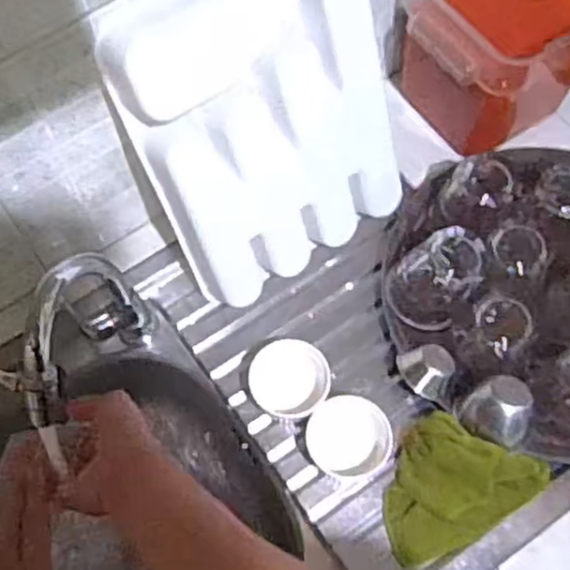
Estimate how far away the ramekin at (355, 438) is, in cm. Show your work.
Edge pixels: (304, 437), (395, 437)
Real size ≈ 8.8 cm
Size in the image = 395 - 304 = 91 px
Focal length ≈ 740 px
Distance = focal length × real size / size in the image = 740 × 8.8 / 91 = 71.6 cm
